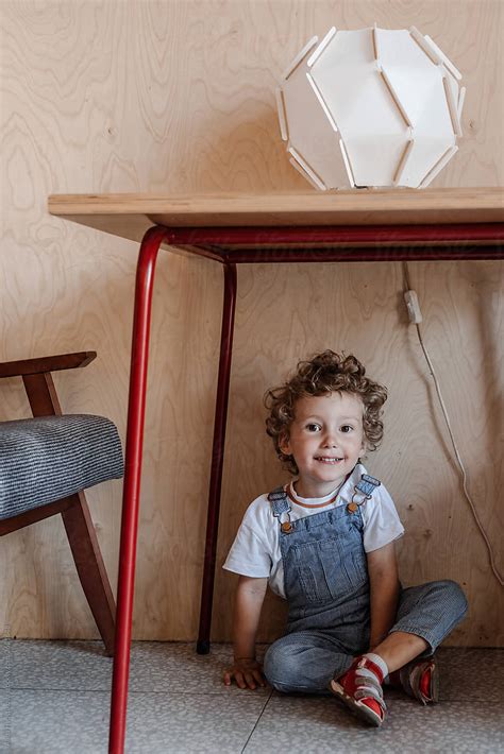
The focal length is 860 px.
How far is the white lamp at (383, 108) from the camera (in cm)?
122.9
